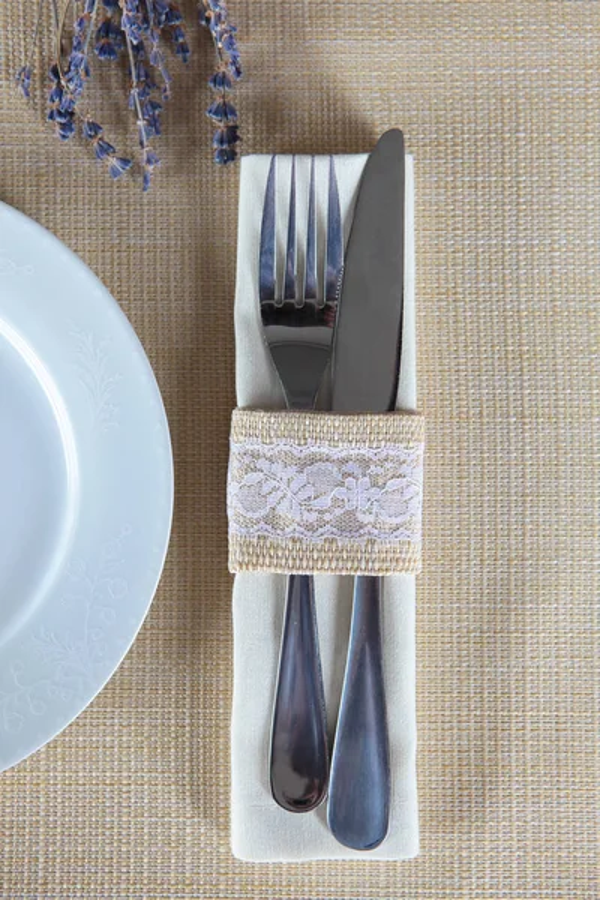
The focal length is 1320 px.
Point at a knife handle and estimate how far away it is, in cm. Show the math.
Pixel: (362, 732)
Opposite edges: (359, 849), (368, 576)
Apparent size = √((368 - 359)² + (849 - 576)²) = 273 px
True size ≈ 8.3 cm
Depth = focal length · true size / apparent size = 1320 · 8.3 / 273 = 40.1 cm
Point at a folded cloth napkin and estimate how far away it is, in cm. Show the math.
Pixel: (333, 593)
Opposite edges: (303, 161), (315, 857)
Apparent size = √((315 - 303)² + (857 - 161)²) = 696 px
True size ≈ 21.7 cm
Depth = focal length · true size / apparent size = 1320 · 21.7 / 696 = 41.2 cm
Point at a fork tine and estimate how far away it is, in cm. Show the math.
Pixel: (267, 242)
Opposite edges: (263, 302), (273, 156)
Apparent size = √((273 - 263)² + (302 - 156)²) = 146 px
True size ≈ 4.5 cm
Depth = focal length · true size / apparent size = 1320 · 4.5 / 146 = 40.7 cm
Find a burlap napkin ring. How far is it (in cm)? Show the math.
Pixel: (326, 492)
Opposite edges: (228, 489), (422, 494)
Apparent size = √((422 - 228)² + (494 - 489)²) = 194 px
True size ≈ 5.8 cm
Depth = focal length · true size / apparent size = 1320 · 5.8 / 194 = 39.5 cm
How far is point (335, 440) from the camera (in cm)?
39.7
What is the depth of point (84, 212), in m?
0.427
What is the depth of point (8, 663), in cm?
40.0
